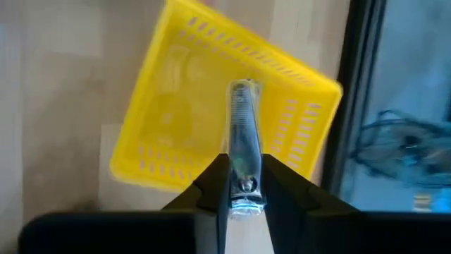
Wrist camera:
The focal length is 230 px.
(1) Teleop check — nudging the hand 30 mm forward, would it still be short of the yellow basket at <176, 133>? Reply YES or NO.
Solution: YES.
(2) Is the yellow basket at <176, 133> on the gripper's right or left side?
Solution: Going by the photo, left.
